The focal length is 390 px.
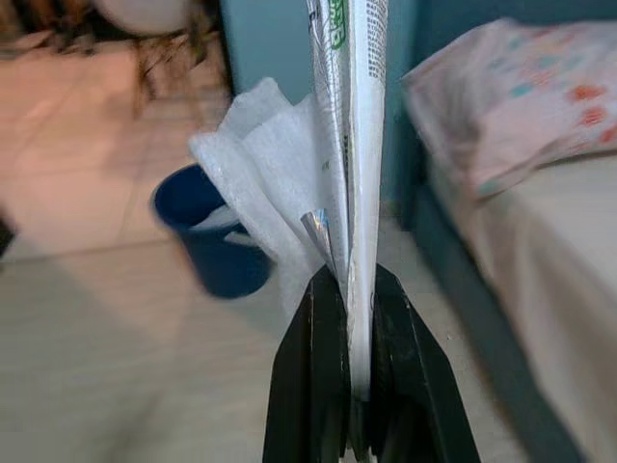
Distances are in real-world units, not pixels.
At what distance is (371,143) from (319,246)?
2.6 cm

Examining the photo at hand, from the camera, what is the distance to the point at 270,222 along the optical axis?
127mm

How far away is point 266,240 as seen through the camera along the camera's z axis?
12.6cm

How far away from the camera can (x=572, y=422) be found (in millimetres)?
524

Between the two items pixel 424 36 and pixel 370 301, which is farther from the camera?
pixel 424 36

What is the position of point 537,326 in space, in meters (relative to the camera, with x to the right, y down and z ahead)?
(0.338, 0.146, 0.574)

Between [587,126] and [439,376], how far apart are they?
72.1 cm

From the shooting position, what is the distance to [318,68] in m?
0.089

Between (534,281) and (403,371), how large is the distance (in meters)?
0.610

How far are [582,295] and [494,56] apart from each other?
44.3 cm

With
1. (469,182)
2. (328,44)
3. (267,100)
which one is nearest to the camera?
(328,44)

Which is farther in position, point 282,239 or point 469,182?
point 469,182

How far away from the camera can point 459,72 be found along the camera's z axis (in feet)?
2.440

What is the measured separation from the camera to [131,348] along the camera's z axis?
96.8cm

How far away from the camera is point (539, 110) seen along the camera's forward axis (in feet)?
2.057

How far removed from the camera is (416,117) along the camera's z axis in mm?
866

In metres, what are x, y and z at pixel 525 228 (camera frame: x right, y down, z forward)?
(0.337, 0.002, 0.602)

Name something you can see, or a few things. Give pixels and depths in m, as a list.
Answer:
- crumpled white tissue (266, 183): 0.130 m
- flat white wrapper (359, 145): 0.080 m
